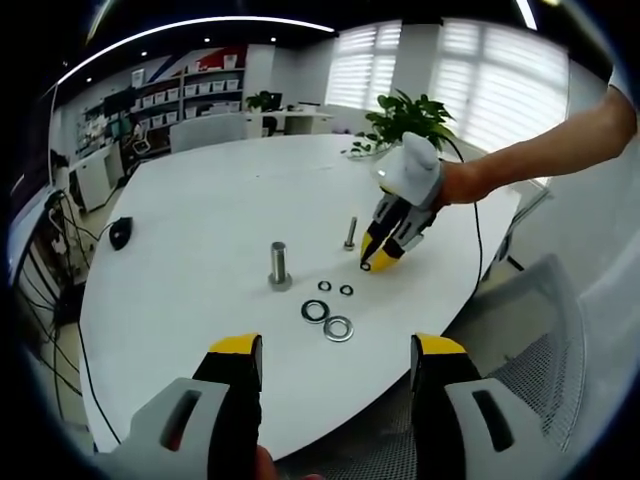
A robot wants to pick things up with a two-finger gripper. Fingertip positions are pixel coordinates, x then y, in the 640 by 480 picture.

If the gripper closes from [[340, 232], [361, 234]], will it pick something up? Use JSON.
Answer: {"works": true}

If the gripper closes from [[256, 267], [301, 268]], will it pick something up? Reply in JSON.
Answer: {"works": true}

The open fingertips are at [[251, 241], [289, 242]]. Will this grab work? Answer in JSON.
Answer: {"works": false, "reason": "misses"}

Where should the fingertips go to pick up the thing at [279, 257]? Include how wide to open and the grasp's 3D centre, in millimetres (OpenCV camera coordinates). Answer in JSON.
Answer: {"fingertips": [[264, 265], [294, 263]], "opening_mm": 39, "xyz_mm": [-66, 26, 267]}

